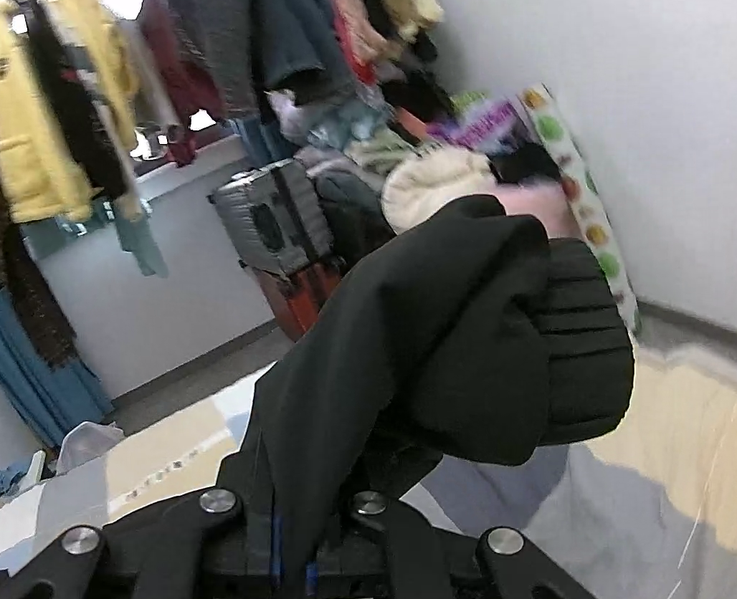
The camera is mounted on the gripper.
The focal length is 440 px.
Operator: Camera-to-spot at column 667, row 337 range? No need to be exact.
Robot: 1.3 meters.
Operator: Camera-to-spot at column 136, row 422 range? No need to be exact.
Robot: 1.8 meters.
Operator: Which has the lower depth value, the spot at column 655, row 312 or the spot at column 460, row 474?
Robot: The spot at column 460, row 474.
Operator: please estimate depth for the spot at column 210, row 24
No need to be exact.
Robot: 1.0 meters.
